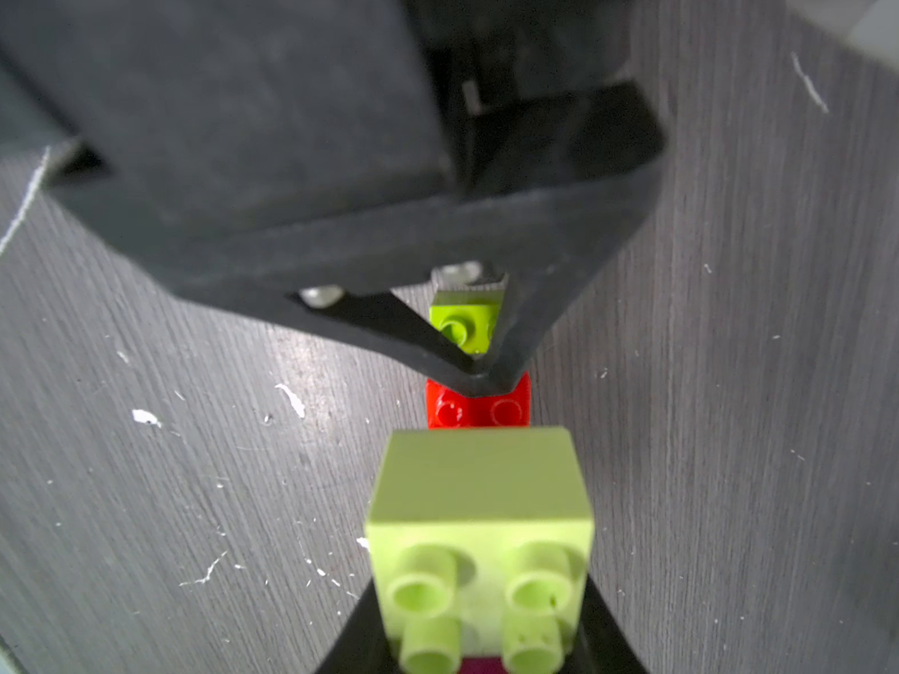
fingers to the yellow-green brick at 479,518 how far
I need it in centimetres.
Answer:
4.4 centimetres.
